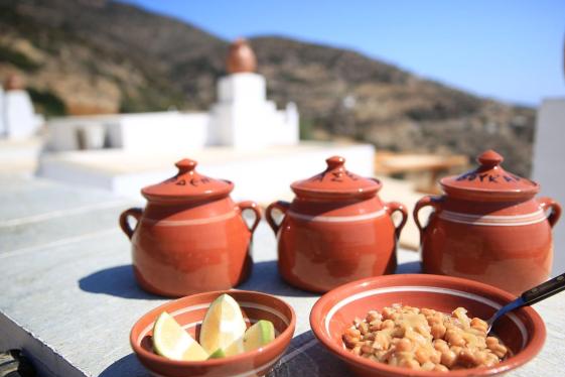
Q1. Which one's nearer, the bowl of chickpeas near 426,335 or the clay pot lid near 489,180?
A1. It's the bowl of chickpeas.

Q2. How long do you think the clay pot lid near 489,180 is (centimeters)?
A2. Approximately 10.5 centimeters.

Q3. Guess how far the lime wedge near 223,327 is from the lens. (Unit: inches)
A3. The camera is 19.8 inches from the lime wedge near 223,327.

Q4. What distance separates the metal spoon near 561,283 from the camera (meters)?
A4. Estimated at 0.505 meters.

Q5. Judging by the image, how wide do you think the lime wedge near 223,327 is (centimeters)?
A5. Around 3.7 centimeters, I'd say.

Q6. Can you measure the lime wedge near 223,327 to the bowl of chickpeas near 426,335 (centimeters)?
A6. It comes to 17.1 centimeters.

